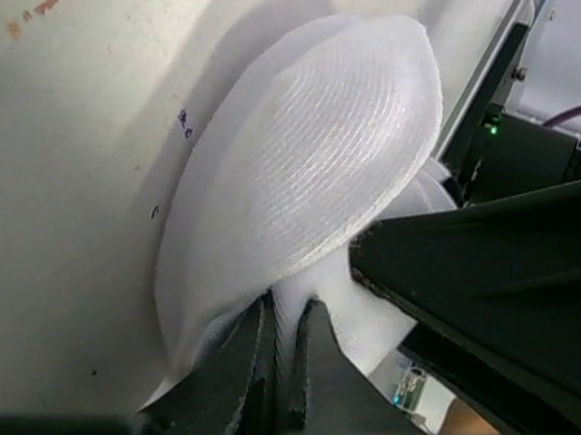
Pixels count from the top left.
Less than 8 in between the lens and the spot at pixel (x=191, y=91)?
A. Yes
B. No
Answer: A
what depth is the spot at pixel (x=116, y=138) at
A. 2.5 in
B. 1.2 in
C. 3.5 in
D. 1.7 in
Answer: C
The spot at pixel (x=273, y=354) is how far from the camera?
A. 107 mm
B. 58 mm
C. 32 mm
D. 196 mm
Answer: A
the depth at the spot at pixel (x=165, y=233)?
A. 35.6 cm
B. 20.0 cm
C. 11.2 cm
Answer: C
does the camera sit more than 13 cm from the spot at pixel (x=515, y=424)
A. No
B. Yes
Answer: B
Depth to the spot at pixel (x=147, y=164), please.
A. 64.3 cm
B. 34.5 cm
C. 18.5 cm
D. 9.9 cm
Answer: D
